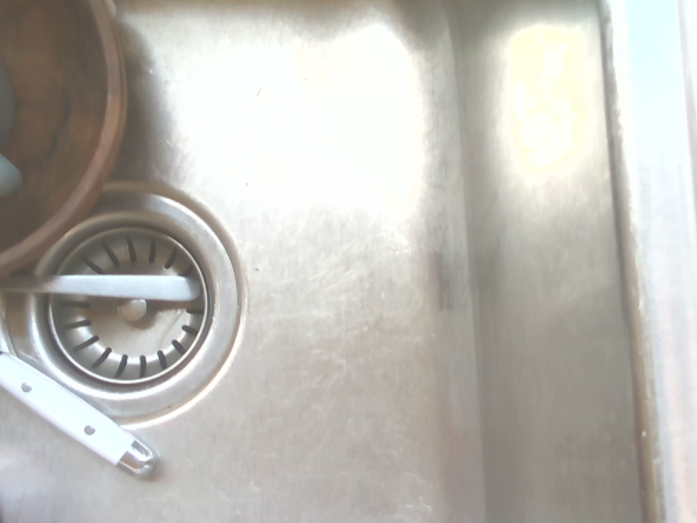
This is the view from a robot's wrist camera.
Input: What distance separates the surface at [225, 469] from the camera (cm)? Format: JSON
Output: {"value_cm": 38.9}
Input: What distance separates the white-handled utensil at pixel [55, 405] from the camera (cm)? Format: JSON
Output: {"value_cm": 38.4}
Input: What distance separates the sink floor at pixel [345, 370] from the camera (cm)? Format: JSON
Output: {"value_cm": 39.3}
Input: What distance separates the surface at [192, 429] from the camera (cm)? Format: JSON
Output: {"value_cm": 39.1}
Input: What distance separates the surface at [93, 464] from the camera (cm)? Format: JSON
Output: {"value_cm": 38.9}
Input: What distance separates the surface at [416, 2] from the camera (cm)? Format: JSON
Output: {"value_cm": 40.2}
